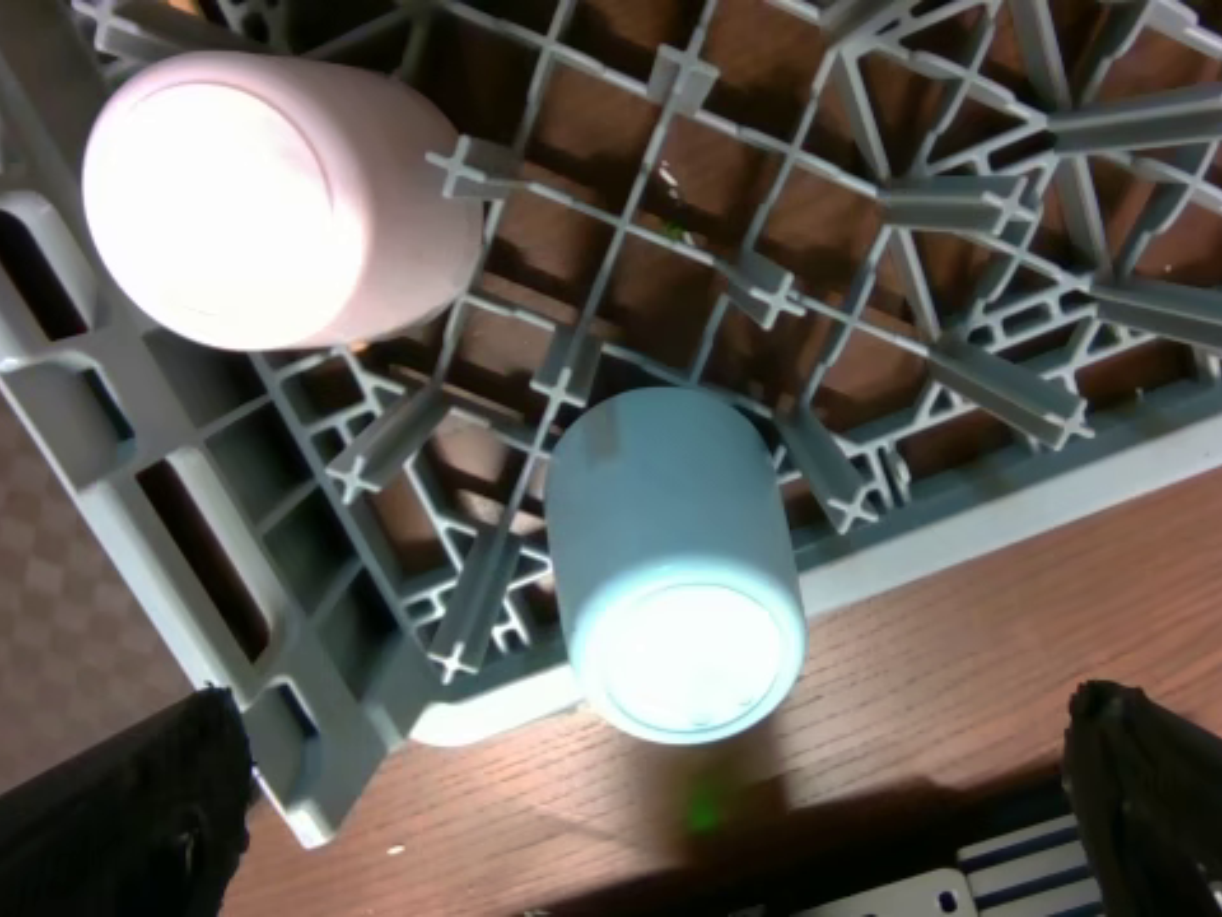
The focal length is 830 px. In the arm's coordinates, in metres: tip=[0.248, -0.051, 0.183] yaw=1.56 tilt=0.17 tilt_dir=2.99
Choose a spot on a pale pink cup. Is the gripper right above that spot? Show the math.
Pale pink cup: at (281, 238)
Spot straight below the gripper: (630, 464)
Gap right in the picture ≈ -0.069 m
Gap up in the picture ≈ 0.056 m
Picture right, in the arm's axes = (cos(yaw), sin(yaw)) = (cos(1.56), sin(1.56)) = (0.011, 1.000)
Picture up, in the arm's axes = (-sin(yaw), cos(yaw)) = (-1.000, 0.011)
Move = gap right * picture right + gap up * picture up = -0.069 * (0.011, 1.000) + 0.056 * (-1.000, 0.011) = (-0.057, -0.068) m
Goal = tip + move = (0.248, -0.051) + (-0.057, -0.068) = (0.191, -0.119) m
Length of the move = sqrt((-0.057)^2 + (-0.068)^2) = 0.089 m
Lined up (within 0.02 m)? 0.089 >= 0.02, so no
